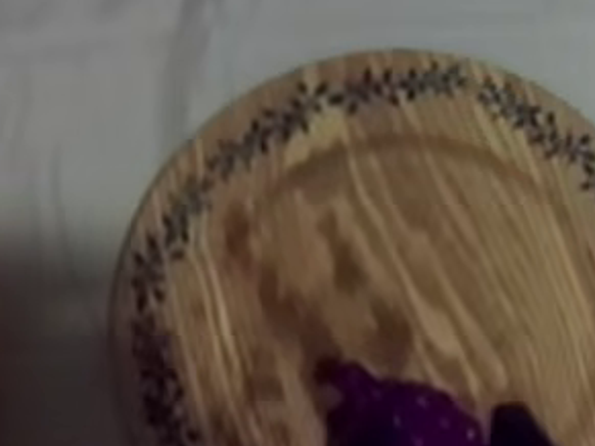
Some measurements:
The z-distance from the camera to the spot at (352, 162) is 0.463 metres.
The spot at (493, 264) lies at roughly 0.451 metres from the camera.
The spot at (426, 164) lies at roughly 0.464 metres from the camera.
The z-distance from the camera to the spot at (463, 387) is 0.437 metres.
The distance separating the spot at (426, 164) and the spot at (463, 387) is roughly 0.132 metres.
